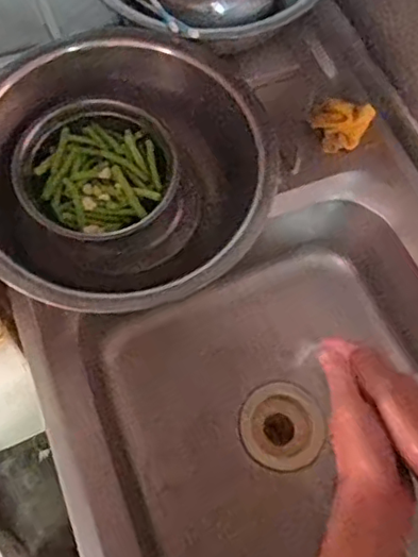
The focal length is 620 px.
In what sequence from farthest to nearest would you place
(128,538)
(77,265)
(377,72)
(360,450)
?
(377,72), (77,265), (128,538), (360,450)

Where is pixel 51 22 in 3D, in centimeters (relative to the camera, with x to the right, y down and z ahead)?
(-22.8, -37.0, 85.6)

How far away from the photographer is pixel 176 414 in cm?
87.6

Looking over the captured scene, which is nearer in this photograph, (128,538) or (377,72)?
(128,538)

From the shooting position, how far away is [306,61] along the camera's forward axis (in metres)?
0.83

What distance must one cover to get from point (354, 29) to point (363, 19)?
2.4cm

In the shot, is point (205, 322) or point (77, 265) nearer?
point (77, 265)

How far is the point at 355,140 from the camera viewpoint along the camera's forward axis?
2.536 feet

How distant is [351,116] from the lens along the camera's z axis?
749 millimetres

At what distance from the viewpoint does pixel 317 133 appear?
2.567ft

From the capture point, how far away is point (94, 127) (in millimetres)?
740

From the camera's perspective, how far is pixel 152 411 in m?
0.87

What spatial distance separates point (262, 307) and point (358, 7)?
436 millimetres

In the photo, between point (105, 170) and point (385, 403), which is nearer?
point (385, 403)

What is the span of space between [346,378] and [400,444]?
6.6 centimetres

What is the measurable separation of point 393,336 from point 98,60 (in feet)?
1.70

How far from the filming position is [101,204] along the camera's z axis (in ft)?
2.31

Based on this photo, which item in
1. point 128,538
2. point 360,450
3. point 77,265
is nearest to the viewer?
point 360,450

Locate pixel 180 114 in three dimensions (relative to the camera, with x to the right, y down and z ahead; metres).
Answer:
(-0.034, -0.195, 0.715)

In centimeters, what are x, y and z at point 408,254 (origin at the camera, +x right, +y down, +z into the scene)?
(24.3, -3.1, 76.0)

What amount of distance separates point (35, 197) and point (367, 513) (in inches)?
18.99

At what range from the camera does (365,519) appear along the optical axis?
0.46 m

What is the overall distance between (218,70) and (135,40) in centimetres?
10.2
